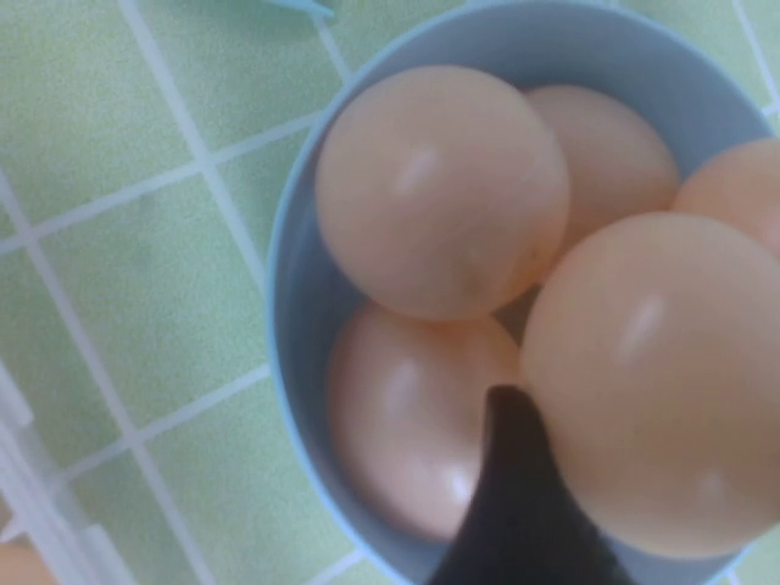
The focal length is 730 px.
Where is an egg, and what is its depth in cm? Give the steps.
Pixel: (443, 179)
Edges: (362, 93), (518, 292)
Apparent span = sqrt((518 - 362)^2 + (292 - 93)^2) = 253 px
Real span ≈ 4.3 cm
Distance from the camera = focal length * real span / apparent span = 730 * 4.3 / 253 = 12.4 cm
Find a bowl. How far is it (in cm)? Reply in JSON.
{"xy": [611, 51], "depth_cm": 15.4}
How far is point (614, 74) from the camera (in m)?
0.158
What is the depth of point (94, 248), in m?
0.164
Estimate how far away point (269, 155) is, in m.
0.176
